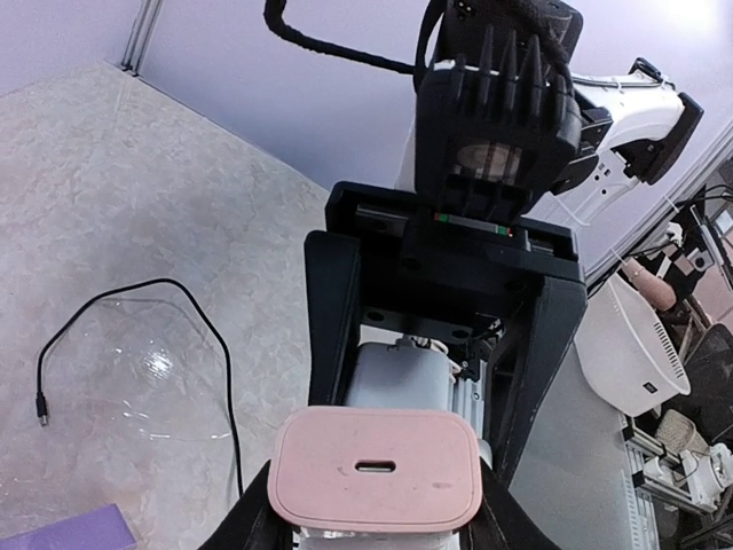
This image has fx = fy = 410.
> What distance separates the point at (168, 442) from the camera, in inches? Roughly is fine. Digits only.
11
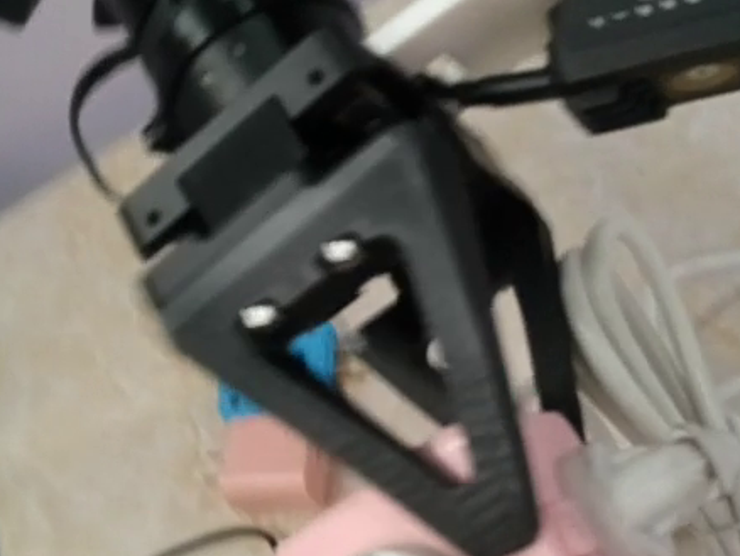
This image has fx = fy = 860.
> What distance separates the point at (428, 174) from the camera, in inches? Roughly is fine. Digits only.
6
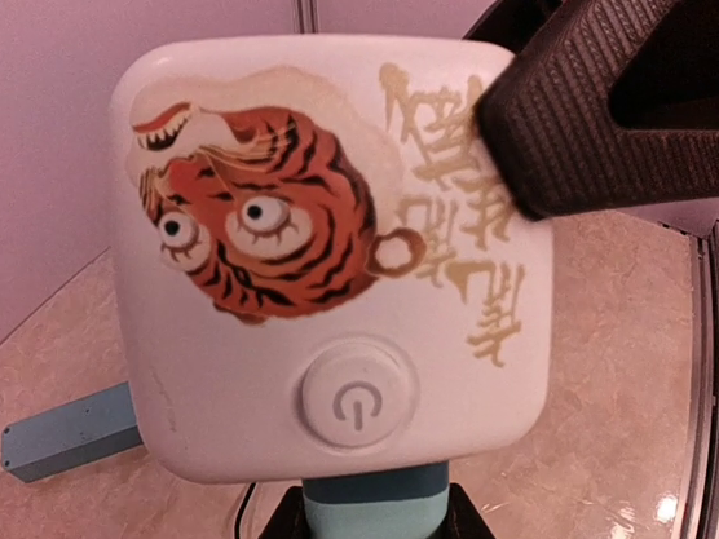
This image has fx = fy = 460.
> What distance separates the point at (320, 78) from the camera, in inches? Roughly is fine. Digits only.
2
